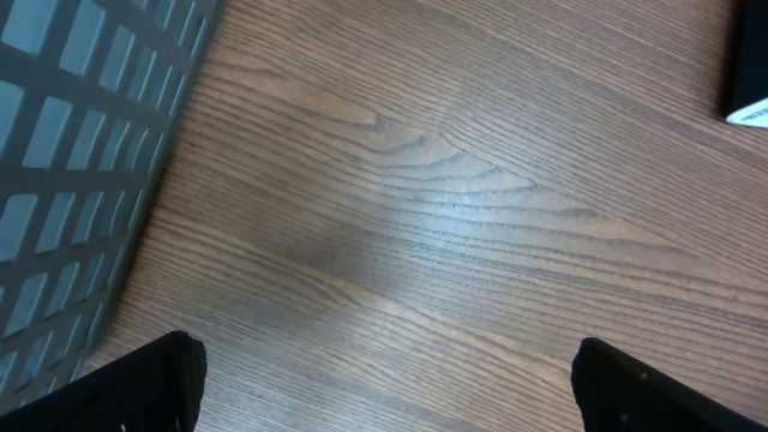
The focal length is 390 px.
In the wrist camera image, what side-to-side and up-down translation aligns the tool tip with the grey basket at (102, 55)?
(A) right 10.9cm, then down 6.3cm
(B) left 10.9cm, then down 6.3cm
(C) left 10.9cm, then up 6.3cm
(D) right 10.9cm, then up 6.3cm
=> (C) left 10.9cm, then up 6.3cm
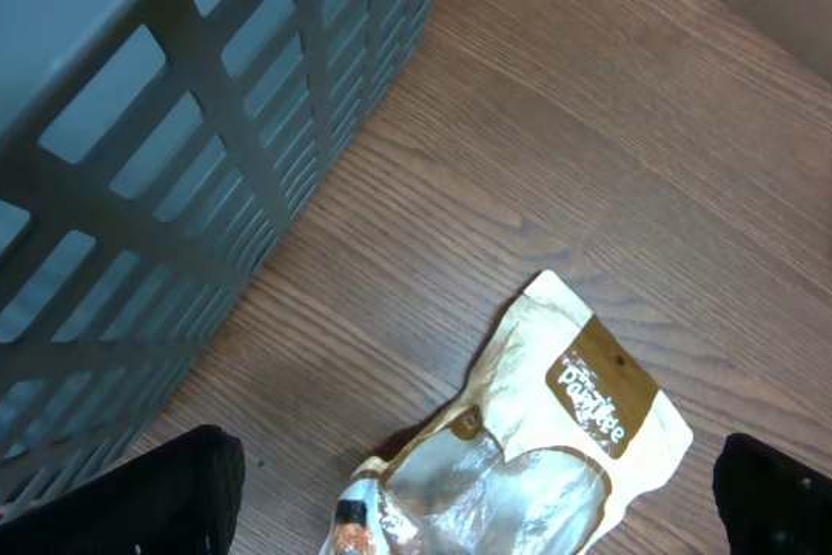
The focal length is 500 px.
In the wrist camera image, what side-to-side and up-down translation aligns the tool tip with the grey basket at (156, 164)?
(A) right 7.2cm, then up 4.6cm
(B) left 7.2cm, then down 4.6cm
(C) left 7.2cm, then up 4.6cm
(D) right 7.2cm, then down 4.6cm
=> (C) left 7.2cm, then up 4.6cm
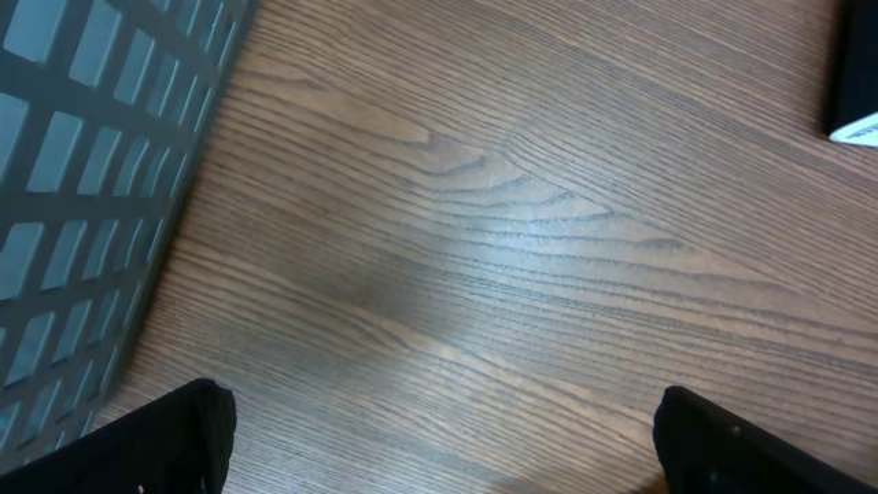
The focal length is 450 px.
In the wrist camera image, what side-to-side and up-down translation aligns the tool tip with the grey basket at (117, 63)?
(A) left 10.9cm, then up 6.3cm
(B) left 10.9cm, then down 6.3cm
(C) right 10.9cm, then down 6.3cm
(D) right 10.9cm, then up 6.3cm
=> (A) left 10.9cm, then up 6.3cm
